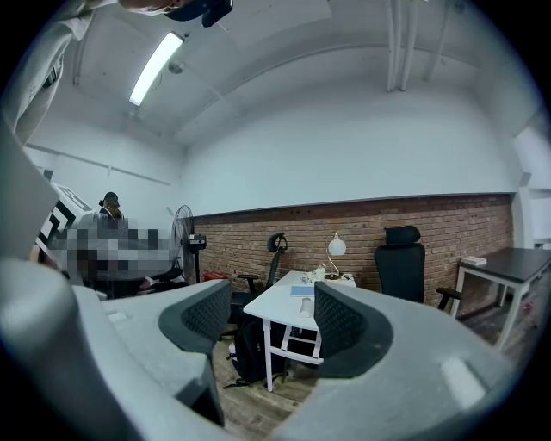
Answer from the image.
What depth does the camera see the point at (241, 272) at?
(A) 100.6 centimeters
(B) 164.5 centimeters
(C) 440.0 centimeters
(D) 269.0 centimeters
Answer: (B)
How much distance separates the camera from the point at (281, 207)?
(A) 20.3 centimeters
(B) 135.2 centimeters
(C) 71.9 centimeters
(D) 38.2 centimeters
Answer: (B)
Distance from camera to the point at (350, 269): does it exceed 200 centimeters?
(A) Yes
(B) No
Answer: (B)
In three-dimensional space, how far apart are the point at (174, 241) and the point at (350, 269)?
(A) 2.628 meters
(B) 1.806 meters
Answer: (B)
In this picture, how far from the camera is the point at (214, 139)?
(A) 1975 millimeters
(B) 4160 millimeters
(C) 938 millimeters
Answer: (A)
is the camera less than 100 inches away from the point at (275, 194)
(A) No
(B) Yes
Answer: (B)
